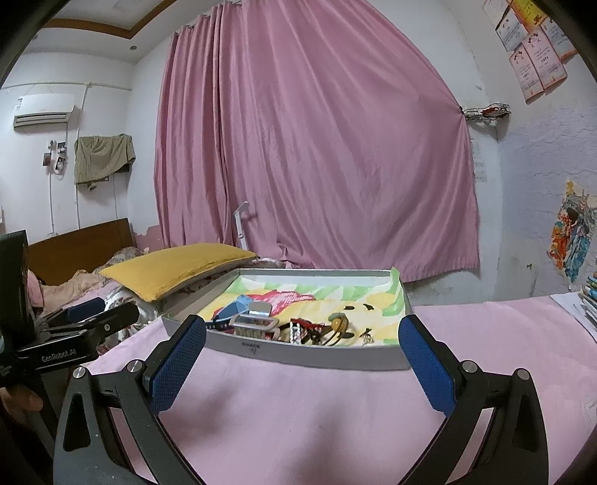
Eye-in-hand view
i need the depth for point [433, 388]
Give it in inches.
2.6 in
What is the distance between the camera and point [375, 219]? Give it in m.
1.260 m
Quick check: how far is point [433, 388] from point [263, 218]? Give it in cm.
154.8 cm
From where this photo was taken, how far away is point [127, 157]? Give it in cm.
191.1 cm
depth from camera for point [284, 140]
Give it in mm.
1345 mm
